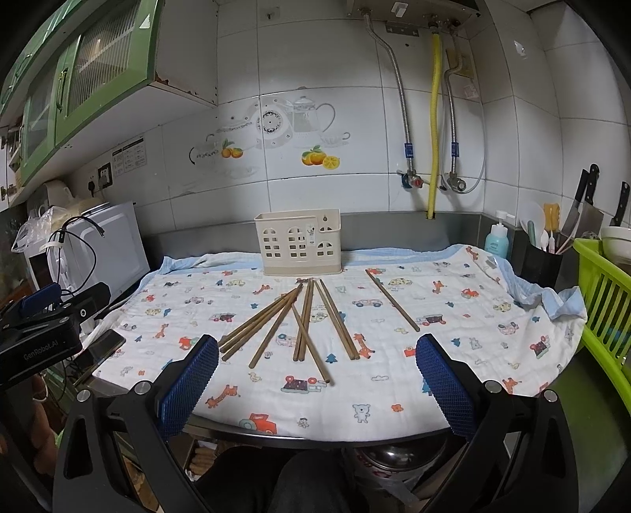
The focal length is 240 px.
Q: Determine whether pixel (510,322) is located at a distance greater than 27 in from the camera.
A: No
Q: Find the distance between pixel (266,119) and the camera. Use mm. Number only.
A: 556
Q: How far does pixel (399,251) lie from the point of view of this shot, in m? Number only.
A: 0.652
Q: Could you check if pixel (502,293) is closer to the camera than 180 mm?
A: No
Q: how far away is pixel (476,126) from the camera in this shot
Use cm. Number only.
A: 51.1
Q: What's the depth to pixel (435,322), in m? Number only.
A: 0.370
